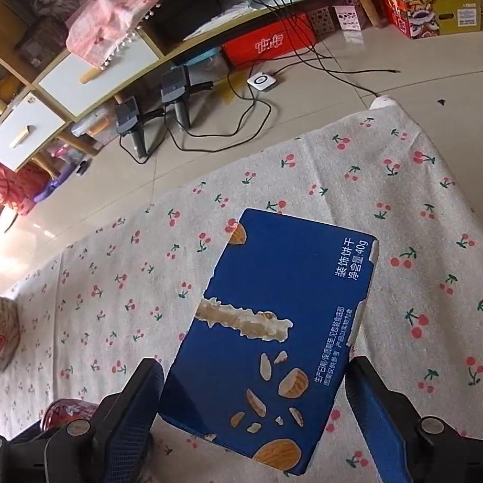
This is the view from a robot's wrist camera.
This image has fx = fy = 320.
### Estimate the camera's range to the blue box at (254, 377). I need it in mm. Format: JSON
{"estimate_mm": 104}

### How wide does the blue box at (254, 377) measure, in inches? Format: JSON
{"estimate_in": 2.2}

